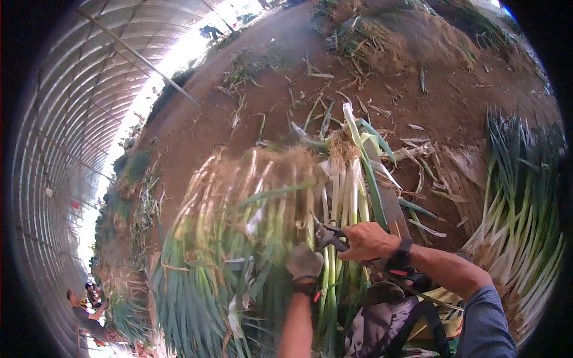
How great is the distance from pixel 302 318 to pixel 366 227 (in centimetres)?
25.3

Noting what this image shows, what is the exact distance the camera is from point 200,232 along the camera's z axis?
2.099ft

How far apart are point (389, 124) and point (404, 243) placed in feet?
2.61

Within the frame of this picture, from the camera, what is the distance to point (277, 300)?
1.567 ft

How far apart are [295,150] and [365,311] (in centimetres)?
61.4

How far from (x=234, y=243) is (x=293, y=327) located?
0.40 m

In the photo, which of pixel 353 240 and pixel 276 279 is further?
pixel 276 279

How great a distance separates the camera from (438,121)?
71.5 centimetres

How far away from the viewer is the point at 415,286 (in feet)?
0.88

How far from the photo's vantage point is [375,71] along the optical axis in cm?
102.3

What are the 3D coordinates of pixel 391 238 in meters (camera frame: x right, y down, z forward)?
(0.202, 0.099, 0.328)

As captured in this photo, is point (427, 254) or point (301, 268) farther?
point (301, 268)

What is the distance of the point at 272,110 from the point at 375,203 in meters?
1.17

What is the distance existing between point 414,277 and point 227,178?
2.470 ft

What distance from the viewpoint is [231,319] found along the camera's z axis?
481mm

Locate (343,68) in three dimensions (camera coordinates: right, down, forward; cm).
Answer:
(40.8, -98.7, 120.9)

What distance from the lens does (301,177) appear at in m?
0.68

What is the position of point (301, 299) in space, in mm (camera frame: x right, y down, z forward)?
(21, 262, 385)

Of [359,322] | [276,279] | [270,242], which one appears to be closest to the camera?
[359,322]

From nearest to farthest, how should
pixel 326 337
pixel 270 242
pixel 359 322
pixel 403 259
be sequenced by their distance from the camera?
pixel 403 259
pixel 359 322
pixel 326 337
pixel 270 242

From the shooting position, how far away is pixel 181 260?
59.1 centimetres

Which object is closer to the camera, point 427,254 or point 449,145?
point 427,254

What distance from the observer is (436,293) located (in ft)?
0.81
